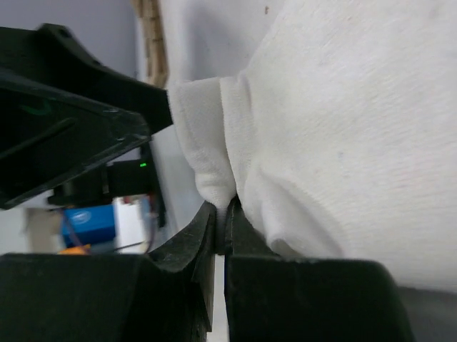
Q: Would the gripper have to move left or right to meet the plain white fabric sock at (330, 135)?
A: right
